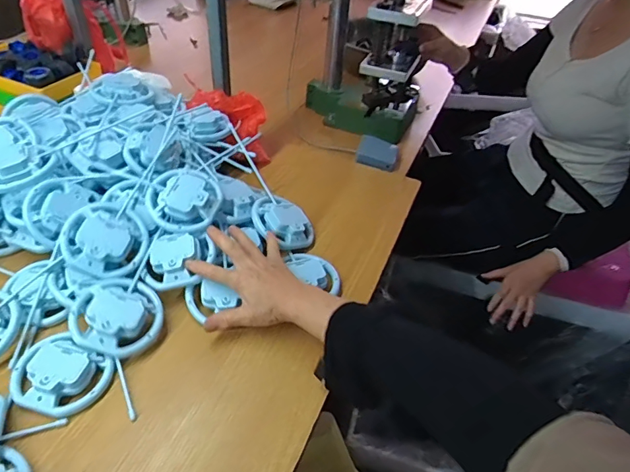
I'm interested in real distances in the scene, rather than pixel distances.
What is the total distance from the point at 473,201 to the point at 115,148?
36.90 inches

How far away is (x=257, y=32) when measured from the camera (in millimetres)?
2099

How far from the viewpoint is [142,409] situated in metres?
0.486

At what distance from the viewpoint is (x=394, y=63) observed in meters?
1.002

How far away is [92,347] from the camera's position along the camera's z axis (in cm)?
51.2

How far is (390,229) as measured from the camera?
2.434 ft

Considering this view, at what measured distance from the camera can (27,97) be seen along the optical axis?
799 millimetres

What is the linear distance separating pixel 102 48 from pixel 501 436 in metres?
1.051

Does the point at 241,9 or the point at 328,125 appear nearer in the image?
the point at 328,125

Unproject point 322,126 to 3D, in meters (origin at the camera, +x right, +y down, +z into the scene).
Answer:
(0.017, -0.262, 1.077)

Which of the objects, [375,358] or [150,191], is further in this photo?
[150,191]

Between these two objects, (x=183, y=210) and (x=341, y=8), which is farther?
(x=341, y=8)

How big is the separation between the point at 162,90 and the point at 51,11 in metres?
0.279

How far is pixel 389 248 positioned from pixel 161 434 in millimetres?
413

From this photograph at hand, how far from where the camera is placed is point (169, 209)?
1.988ft

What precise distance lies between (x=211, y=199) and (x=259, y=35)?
1.730 metres

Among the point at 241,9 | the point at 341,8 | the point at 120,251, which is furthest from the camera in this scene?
the point at 241,9

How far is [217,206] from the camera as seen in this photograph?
63.9 centimetres

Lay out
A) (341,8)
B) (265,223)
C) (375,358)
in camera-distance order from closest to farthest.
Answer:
(375,358) < (265,223) < (341,8)

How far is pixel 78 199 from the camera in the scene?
1.995 ft

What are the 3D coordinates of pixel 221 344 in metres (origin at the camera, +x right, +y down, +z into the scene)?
(-0.117, 0.137, 0.557)

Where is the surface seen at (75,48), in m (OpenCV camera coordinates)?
(-0.480, -0.375, 0.891)

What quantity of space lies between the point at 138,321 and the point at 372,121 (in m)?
0.710
